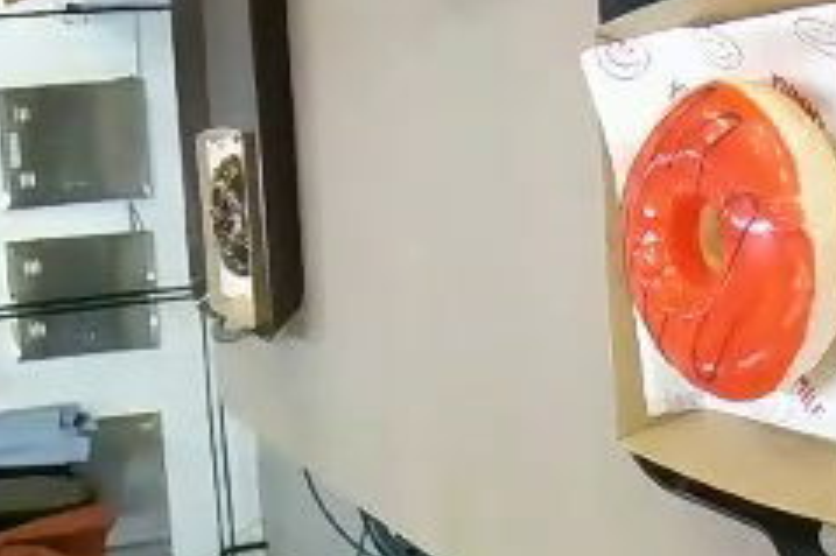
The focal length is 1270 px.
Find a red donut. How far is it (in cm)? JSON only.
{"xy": [736, 194], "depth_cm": 34.9}
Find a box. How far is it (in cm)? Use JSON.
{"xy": [795, 473], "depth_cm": 35.2}
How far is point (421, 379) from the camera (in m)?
0.694
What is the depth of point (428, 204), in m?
0.655
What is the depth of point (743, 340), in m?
0.356
